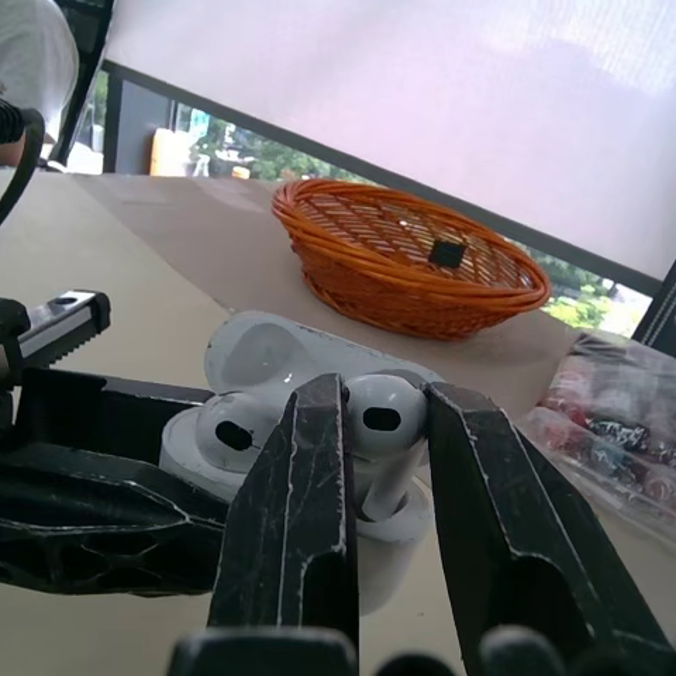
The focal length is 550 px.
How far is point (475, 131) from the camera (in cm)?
84.5
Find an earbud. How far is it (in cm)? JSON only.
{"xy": [235, 423], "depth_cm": 10.7}
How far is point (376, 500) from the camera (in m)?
0.108
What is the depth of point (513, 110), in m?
0.807
